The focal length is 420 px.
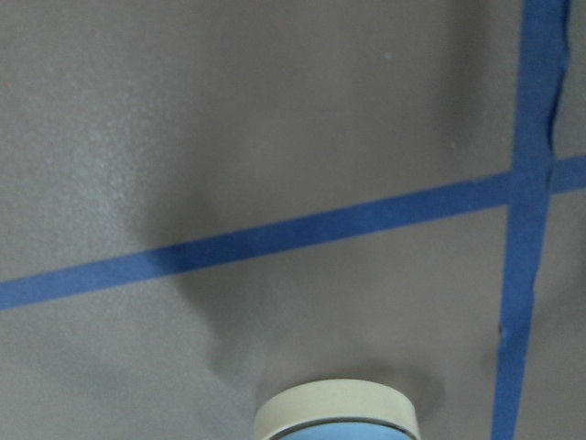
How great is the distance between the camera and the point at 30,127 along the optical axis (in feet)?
0.34

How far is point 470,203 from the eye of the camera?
0.12 meters

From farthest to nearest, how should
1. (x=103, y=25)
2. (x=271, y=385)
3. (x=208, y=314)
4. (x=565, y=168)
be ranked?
(x=271, y=385)
(x=208, y=314)
(x=565, y=168)
(x=103, y=25)

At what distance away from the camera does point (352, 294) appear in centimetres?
14.4

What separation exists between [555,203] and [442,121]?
1.83 inches

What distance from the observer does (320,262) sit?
134 millimetres

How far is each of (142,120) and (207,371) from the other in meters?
0.11

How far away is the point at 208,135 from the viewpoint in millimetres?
105

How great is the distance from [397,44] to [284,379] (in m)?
0.14

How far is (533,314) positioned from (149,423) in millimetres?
171

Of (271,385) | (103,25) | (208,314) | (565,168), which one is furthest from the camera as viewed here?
(271,385)

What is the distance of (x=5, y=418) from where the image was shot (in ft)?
0.63

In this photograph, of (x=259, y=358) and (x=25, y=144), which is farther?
(x=259, y=358)

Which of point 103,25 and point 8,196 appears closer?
point 103,25

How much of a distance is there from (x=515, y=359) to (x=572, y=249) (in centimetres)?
6.0

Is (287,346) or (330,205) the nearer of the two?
(330,205)

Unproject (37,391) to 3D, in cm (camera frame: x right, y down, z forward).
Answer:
(-10.8, 7.2, 17.8)

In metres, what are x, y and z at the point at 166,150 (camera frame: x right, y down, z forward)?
(-0.032, -0.018, 0.108)

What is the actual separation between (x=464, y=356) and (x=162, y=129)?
14.1 centimetres

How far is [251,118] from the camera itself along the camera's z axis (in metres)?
0.10

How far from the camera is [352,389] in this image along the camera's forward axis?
17.1cm

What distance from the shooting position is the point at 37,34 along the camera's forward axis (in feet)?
0.29

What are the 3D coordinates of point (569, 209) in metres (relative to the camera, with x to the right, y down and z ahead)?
(0.080, -0.004, 0.123)
